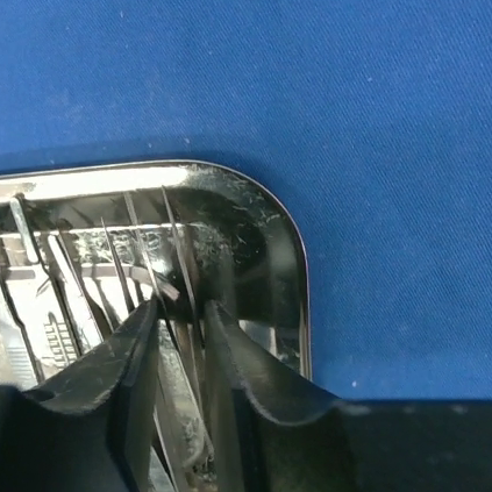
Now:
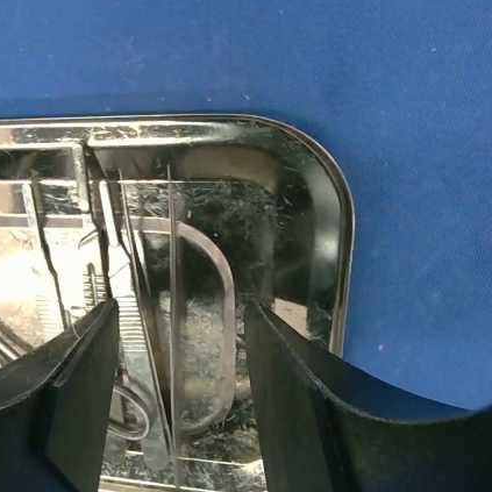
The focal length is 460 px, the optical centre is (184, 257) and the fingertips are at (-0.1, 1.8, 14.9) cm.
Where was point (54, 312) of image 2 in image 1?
[25, 362]
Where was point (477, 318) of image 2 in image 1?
[453, 348]
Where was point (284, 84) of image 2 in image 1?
[222, 124]
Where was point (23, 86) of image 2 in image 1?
out of view
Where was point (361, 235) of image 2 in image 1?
[318, 272]
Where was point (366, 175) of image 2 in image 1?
[317, 210]
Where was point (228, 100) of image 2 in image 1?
[169, 144]
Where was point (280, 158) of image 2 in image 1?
[228, 198]
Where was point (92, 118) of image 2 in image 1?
[36, 173]
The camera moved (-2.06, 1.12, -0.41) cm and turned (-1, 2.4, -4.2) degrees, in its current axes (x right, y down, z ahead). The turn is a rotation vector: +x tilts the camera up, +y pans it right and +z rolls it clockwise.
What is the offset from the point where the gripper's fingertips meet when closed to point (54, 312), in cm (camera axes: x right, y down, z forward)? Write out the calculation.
In image 1: (25, 362)
Lens distortion: small
Without the rotation = (25, 362) rotated by (1, -2.4, 4.2) degrees = (-3, 342)
Parallax in x = -3 - 54 = -57 px
Pixels from centre = -3 - 184 = -187 px
Depth = (focal length * move right - pixels from centre * move ahead) / parallax = (460 * (-2.06) - (-187) * (-0.41)) / (-57) = (-947.6 - 76.67) / (-57) = -1024.27 / (-57) = 18.0 cm
Right of the camera = (x - centre x) * depth / focal length = (54 - 184) * 18.0 / 460 = -5.1 cm
Down from the camera = (y - centre y) * depth / focal length = (312 - 257) * 18.0 / 460 = 2.2 cm
Offset = (right, down, depth) - fingertips = (-5.1, 2.2, 18.0) - (-0.1, 1.8, 14.9) = (-5.0, 0.4, 3.1) cm
Between the fingers? no
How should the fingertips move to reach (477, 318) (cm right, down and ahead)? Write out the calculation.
In image 1: (453, 348)
Lens distortion: small
Without the rotation = (453, 348) rotated by (1, -2.4, 4.2) degrees = (420, 356)
Parallax in x = 420 - 477 = -57 px
Pixels from centre = 420 - 184 = 236 px
Depth = (focal length * move right - pixels from centre * move ahead) / parallax = (460 * (-2.06) - 236 * (-0.41)) / (-57) = (-947.6 - (-96.76)) / (-57) = -850.84 / (-57) = 14.9 cm
Right of the camera = (x - centre x) * depth / focal length = (477 - 184) * 14.9 / 460 = 9.5 cm
Down from the camera = (y - centre y) * depth / focal length = (318 - 257) * 14.9 / 460 = 2.0 cm
Offset = (right, down, depth) - fingertips = (9.5, 2.0, 14.9) - (-0.1, 1.8, 14.9) = (9.6, 0.2, 0.0) cm
Between the fingers? no
